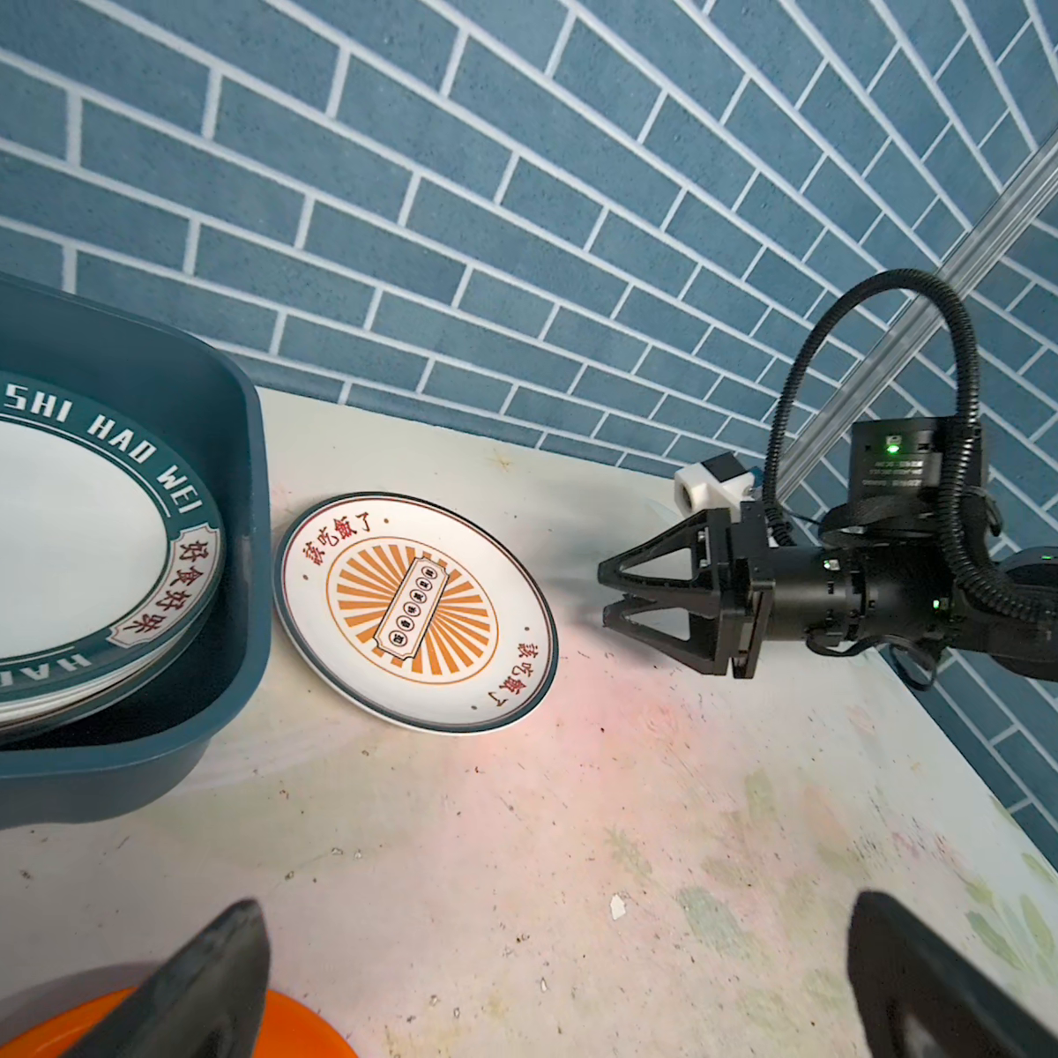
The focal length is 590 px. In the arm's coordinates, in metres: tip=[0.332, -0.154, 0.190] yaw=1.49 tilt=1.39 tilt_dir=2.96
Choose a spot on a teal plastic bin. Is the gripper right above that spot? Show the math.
Teal plastic bin: at (249, 551)
Going straight down, the gripper lands: below the image
Error right in the image ≈ -0.087 m
Error up in the image ≈ 0.171 m
Image right, in the arm's axes = (cos(yaw), sin(yaw)) = (cos(1.49), sin(1.49)) = (0.081, 0.997)
Image up, in the arm's axes = (-sin(yaw), cos(yaw)) = (-0.997, 0.081)
Move = error right × image right + error up × image up = -0.087 × (0.081, 0.997) + 0.171 × (-0.997, 0.081) = (-0.178, -0.073) m
New position = tip + move = (0.332, -0.154) + (-0.178, -0.073) = (0.154, -0.227) m
Length of the move = √((-0.178)² + (-0.073)²) = 0.192 m
Lined up (within 0.02 m)? 0.192 ≥ 0.02, so no
